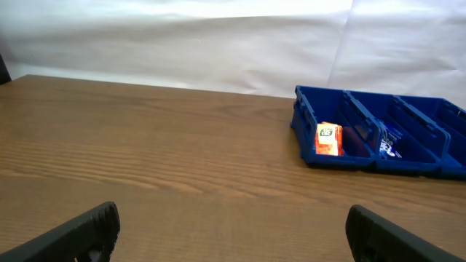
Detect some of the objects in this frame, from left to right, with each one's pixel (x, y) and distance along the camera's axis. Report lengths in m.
- blue plastic bin: [312, 105]; 0.469 m
- orange and white box: [328, 137]; 0.377 m
- blue and white packet: [386, 151]; 0.389 m
- blue and white packet: [392, 136]; 0.416 m
- blue plastic bin: [422, 147]; 0.372 m
- blue plastic bin: [450, 117]; 0.424 m

